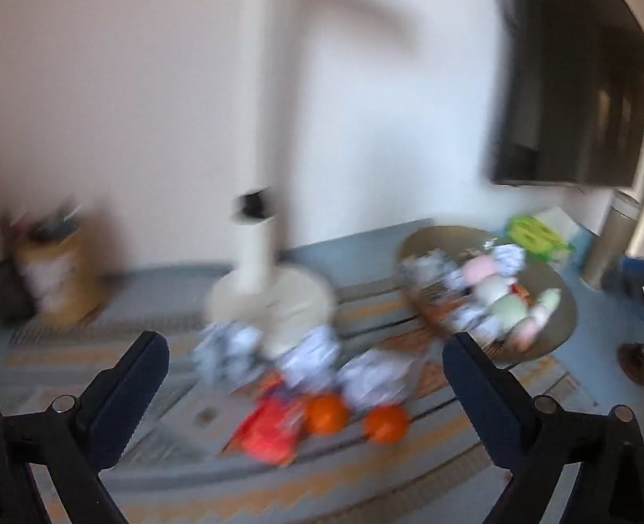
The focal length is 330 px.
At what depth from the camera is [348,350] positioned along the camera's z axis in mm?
362

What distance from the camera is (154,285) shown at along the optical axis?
0.411 meters

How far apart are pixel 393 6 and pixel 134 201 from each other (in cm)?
43.6

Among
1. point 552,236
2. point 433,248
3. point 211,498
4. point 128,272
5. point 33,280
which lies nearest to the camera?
point 211,498

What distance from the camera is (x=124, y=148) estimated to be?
12.69 inches

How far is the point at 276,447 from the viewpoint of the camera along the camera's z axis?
23.7cm

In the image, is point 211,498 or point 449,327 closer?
point 211,498

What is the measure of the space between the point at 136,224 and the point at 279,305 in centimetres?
21.7

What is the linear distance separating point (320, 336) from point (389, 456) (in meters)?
0.141

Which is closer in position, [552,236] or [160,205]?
[160,205]

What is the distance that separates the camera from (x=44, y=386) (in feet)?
0.801

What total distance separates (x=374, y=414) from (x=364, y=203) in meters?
0.323

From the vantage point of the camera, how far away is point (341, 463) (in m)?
0.248

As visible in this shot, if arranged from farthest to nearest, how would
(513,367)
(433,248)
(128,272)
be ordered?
(433,248)
(128,272)
(513,367)

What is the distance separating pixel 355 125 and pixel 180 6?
0.909ft

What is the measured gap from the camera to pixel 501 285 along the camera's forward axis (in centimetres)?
36.3

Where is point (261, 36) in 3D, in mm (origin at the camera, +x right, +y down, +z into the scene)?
(-54, -207, 246)

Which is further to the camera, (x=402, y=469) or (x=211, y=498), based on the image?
(x=402, y=469)

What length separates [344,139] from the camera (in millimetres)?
427

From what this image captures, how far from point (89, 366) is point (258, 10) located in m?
0.408

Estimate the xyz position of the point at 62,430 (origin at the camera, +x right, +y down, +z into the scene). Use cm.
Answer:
(-5.5, 3.9, 4.7)

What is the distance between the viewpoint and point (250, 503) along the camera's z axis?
0.207 meters

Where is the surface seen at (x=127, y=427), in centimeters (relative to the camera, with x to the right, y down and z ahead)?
(-5.2, 4.6, 6.9)
